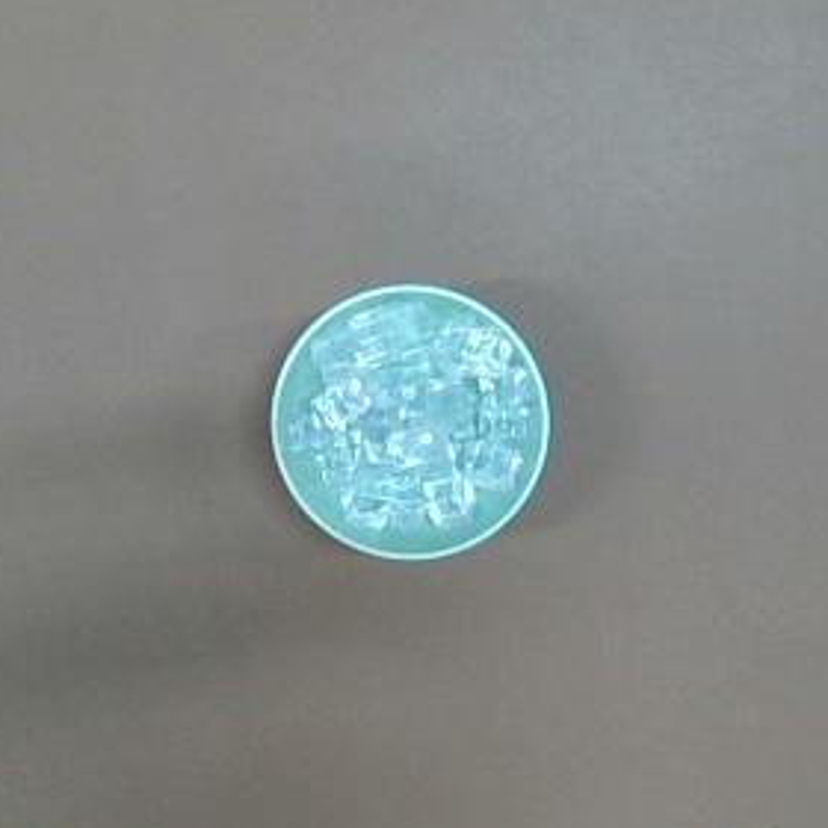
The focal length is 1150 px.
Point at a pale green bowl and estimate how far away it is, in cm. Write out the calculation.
Location: (294, 418)
Endpoints: (270, 422), (551, 422)
Span in pixels = 551 - 270 = 281 px
True span ~ 13.7 cm
Depth = focal length * true span / span in pixels = 1150 * 13.7 / 281 = 56.1 cm
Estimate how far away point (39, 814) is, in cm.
64.7
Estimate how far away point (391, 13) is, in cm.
57.3
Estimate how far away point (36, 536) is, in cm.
61.9
